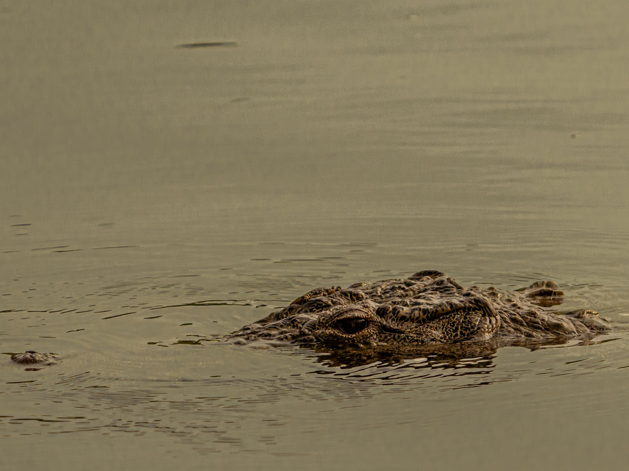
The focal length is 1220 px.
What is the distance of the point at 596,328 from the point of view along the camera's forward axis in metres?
10.9

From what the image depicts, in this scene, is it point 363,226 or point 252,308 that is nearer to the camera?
point 252,308

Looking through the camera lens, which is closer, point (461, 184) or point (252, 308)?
point (252, 308)

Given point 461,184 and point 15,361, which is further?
point 461,184

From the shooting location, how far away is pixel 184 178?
15989 millimetres

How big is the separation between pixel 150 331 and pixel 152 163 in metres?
5.85

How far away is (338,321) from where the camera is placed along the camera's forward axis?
10601 millimetres

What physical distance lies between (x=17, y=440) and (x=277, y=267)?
4.64 meters

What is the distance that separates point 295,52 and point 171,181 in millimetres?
5311

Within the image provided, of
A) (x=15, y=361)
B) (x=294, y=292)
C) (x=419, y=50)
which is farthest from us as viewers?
(x=419, y=50)

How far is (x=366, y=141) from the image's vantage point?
16.9 m

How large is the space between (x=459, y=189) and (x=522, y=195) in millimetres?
767

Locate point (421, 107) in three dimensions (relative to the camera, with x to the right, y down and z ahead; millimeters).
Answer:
(1588, -1909, 18199)

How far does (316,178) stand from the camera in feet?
51.7

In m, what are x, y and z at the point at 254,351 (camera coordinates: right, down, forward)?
(-0.51, 0.99, 10.41)

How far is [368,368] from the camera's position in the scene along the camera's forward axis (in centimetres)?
1008

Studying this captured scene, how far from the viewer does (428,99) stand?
18.5 metres

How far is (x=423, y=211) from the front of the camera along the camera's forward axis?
1448 cm

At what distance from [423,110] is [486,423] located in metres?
9.73

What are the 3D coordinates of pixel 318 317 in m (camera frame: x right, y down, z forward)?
(0.04, 0.72, 10.71)

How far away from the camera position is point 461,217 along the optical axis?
14.2 metres

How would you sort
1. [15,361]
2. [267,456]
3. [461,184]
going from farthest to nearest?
1. [461,184]
2. [15,361]
3. [267,456]

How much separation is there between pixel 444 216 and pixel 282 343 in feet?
14.1
